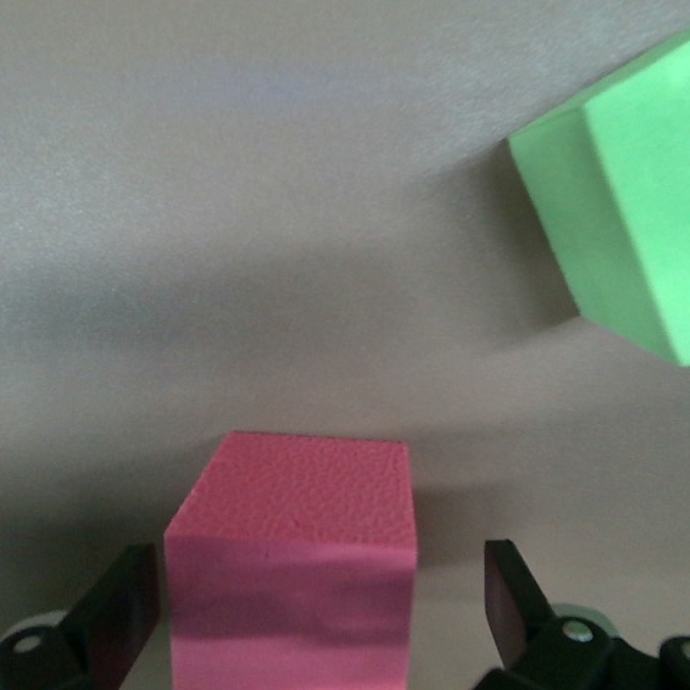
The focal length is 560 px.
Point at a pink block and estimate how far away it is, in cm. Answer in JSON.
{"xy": [291, 542], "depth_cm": 12.6}
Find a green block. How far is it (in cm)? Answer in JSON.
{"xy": [670, 178], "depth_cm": 10.6}
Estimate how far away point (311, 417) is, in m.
0.181
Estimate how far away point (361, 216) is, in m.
0.165
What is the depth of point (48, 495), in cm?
19.0
